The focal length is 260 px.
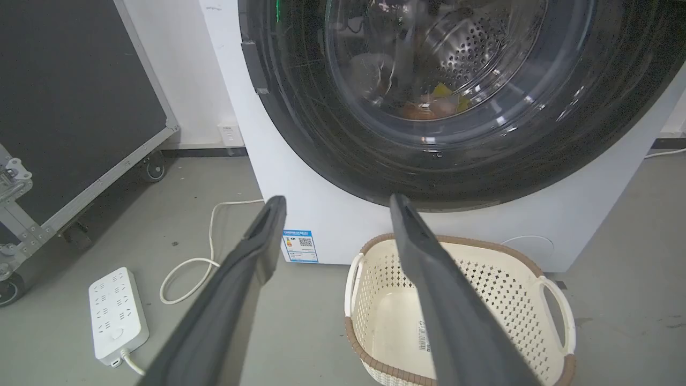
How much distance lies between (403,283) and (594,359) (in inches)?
13.87

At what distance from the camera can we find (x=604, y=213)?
42.6cm

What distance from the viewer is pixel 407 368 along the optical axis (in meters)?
0.451

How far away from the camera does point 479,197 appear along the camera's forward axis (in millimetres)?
396

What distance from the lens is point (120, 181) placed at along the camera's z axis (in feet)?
3.616

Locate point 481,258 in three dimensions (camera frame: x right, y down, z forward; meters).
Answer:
(0.257, 0.131, 0.478)

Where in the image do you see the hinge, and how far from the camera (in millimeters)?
(253, 67), 323 millimeters

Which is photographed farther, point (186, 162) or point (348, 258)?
point (186, 162)

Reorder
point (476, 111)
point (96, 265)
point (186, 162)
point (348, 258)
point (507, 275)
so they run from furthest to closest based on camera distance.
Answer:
point (186, 162)
point (96, 265)
point (348, 258)
point (507, 275)
point (476, 111)

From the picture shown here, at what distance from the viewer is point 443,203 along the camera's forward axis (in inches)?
16.23

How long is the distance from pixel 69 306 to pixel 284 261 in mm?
563

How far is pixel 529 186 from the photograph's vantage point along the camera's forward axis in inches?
14.62

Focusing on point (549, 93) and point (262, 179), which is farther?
point (262, 179)

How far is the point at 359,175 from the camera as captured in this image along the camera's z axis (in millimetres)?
406

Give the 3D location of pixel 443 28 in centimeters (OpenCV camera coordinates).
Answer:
(13.3, -20.6, 33.4)

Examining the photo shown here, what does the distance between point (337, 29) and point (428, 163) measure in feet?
0.733

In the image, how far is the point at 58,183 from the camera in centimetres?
66.4

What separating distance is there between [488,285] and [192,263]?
714 mm
